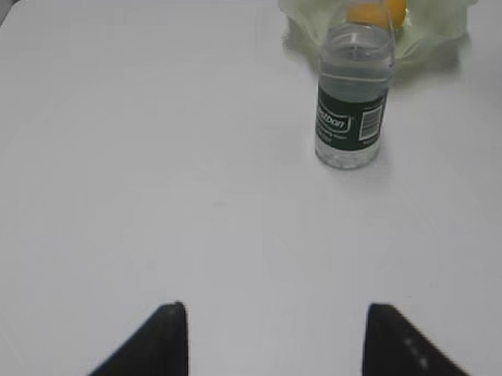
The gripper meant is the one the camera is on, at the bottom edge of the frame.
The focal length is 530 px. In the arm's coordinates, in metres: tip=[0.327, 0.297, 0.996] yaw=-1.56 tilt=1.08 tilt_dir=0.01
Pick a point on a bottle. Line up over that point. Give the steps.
Bottle: pixel (357, 51)
Spot straight below the gripper: below the image
Gap right in the image ≈ 0.066 m
Gap up in the image ≈ 0.295 m
Image right, in the arm's axes = (cos(yaw), sin(yaw)) = (cos(-1.56), sin(-1.56)) = (0.011, -1.000)
Image up, in the arm's axes = (-sin(yaw), cos(yaw)) = (1.000, 0.011)
Move = gap right × image right + gap up × image up = 0.066 × (0.011, -1.000) + 0.295 × (1.000, 0.011) = (0.296, -0.063) m
Target = tip + move = (0.327, 0.297) + (0.296, -0.063) = (0.623, 0.234) m
Length of the move = √(0.296² + (-0.063)²) = 0.303 m
Lined up before moving (within 0.02 m)? 0.303 ≥ 0.02, so no
